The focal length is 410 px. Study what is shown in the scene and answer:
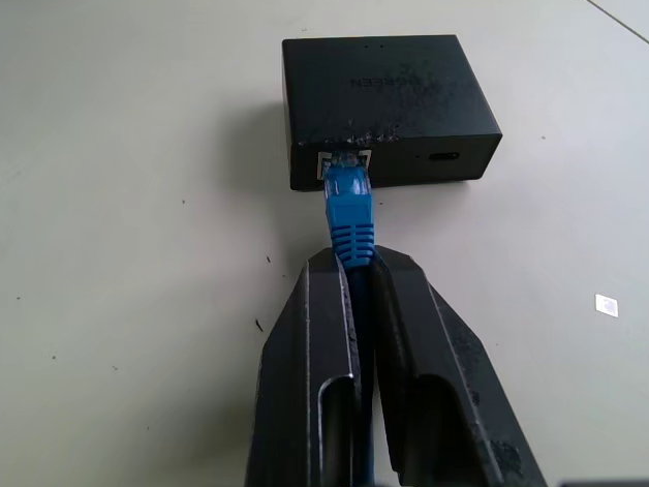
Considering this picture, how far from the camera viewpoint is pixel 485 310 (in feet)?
0.34

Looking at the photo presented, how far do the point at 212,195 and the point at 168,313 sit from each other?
0.119 feet

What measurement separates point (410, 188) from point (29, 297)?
0.349ft

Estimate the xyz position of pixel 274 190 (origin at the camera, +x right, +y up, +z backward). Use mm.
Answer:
(-15, 15, -119)

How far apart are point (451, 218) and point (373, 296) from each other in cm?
4.8

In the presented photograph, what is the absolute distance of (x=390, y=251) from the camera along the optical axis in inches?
3.53

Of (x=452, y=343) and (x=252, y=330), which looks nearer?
(x=452, y=343)

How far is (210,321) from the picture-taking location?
9.7cm

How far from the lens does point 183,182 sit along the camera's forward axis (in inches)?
4.64

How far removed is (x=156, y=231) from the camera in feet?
0.36

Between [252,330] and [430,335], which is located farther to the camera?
[252,330]

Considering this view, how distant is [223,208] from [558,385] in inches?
3.76

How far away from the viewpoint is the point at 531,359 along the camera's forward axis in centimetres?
9.8

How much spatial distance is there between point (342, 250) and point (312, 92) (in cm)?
4.9

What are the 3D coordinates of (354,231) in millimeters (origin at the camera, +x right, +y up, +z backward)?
(7, 3, -90)

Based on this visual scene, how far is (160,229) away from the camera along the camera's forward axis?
4.32 inches

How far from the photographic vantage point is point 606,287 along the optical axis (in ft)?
0.36

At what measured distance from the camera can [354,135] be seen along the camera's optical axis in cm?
10.5

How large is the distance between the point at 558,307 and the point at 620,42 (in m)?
0.14

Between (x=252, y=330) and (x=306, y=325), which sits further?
(x=252, y=330)

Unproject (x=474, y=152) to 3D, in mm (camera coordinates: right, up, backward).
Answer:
(41, 25, -112)
